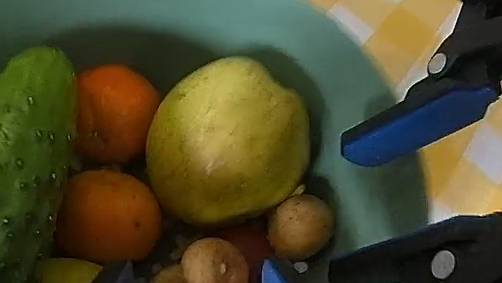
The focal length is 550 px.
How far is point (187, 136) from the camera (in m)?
0.202
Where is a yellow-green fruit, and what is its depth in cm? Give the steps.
Position in the image: (228, 148)
Edges: (147, 167), (306, 114)
Span in the image = √((306 - 147)² + (167 - 114)²) = 168 px
Real span ≈ 6.6 cm
Depth = focal length × real span / span in the image = 550 × 6.6 / 168 = 21.6 cm
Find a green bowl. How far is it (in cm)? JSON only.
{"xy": [159, 13], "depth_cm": 23.0}
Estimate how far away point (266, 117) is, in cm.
20.0
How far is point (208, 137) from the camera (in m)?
0.198
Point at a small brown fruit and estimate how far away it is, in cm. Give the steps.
Position in the image: (301, 227)
Edges: (272, 246), (329, 207)
Span in the image = √((329 - 272)² + (246 - 207)²) = 69 px
Real span ≈ 2.8 cm
Depth = focal length × real span / span in the image = 550 × 2.8 / 69 = 22.3 cm
